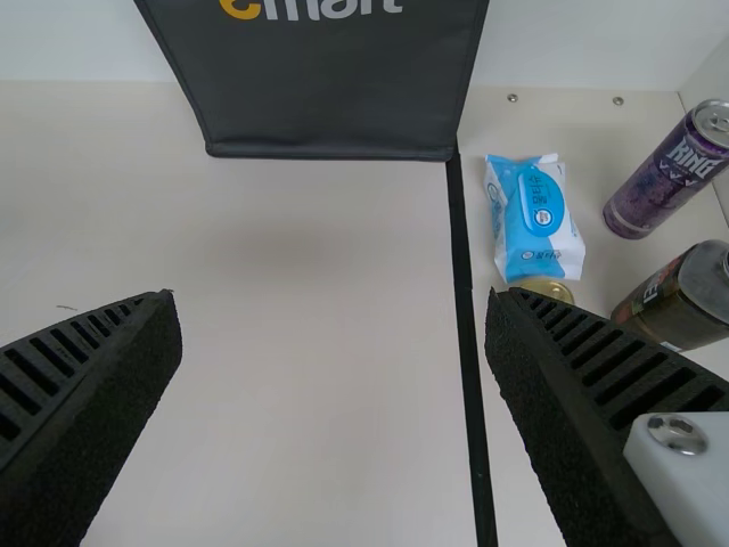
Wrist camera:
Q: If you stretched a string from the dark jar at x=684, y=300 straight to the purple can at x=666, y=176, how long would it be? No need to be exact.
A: About 13cm, straight-line.
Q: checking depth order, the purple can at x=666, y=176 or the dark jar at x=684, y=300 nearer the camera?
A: The dark jar is nearer.
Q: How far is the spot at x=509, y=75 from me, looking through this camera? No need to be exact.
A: Approximately 59cm.
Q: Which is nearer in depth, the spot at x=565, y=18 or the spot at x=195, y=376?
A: The spot at x=195, y=376 is closer.
